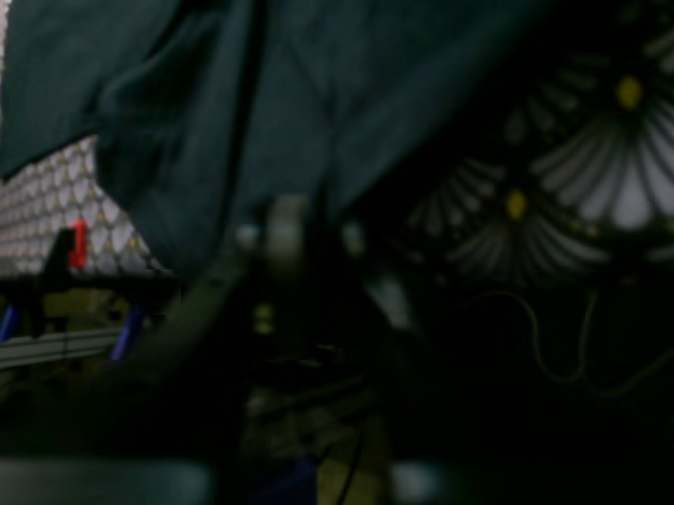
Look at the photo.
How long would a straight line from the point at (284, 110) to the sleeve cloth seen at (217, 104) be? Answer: 3.4 centimetres.
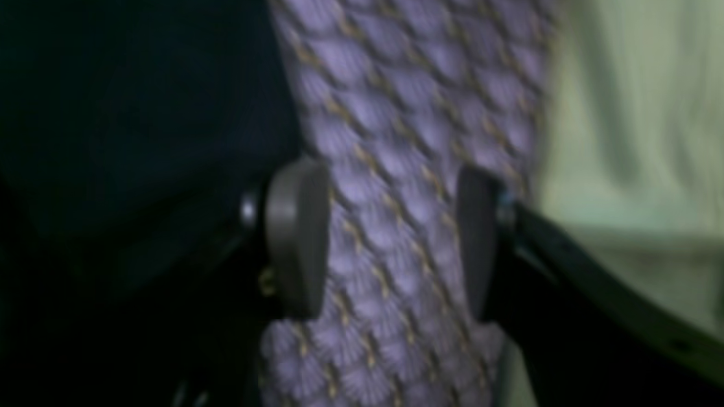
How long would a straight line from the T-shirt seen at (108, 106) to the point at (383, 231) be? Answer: 13.9 centimetres.
